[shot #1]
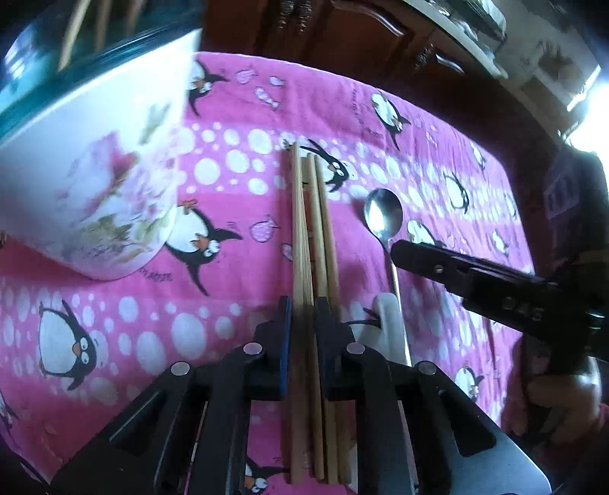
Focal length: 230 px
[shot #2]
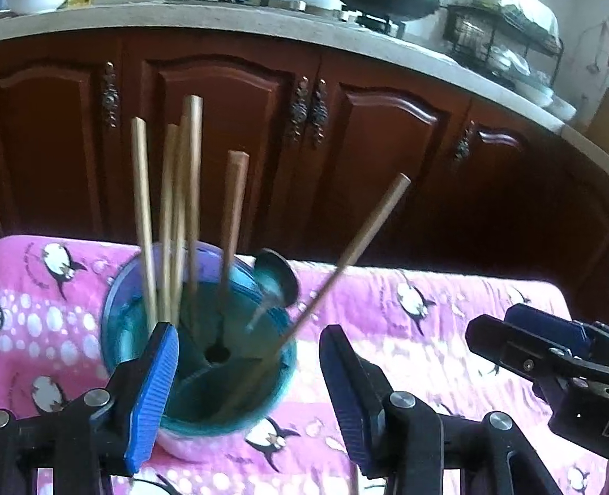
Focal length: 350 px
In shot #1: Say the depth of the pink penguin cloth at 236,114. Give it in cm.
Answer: 16.2
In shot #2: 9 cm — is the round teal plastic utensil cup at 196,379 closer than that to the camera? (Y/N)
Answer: N
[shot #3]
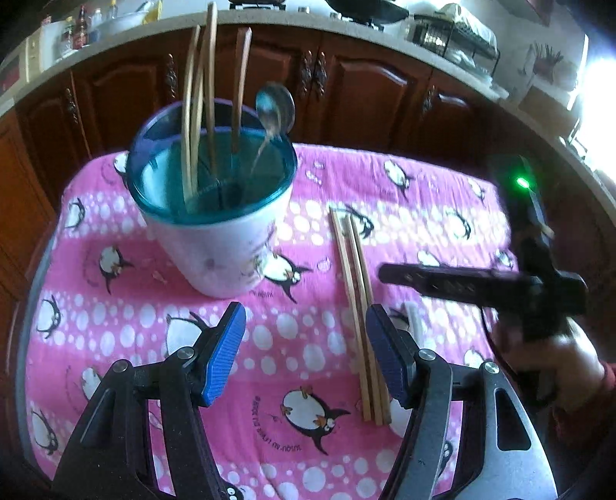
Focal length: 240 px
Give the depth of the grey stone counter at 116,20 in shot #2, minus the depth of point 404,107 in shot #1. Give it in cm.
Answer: 26.2
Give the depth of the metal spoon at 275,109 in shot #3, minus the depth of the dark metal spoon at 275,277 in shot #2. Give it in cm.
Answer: -6.3
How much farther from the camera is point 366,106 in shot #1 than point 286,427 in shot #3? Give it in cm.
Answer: 4.8
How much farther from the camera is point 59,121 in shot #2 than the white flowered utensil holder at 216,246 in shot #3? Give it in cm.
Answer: 44.6
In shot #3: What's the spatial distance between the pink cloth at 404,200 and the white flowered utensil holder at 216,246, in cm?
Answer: 27.4
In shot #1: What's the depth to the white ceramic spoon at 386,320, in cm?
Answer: 13.8
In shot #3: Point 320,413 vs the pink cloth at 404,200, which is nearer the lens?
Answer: point 320,413
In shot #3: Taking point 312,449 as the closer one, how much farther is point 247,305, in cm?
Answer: 7.2
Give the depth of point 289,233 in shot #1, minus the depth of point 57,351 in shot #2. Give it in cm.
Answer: -10.1
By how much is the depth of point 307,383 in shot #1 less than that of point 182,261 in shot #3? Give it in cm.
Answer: 4.1
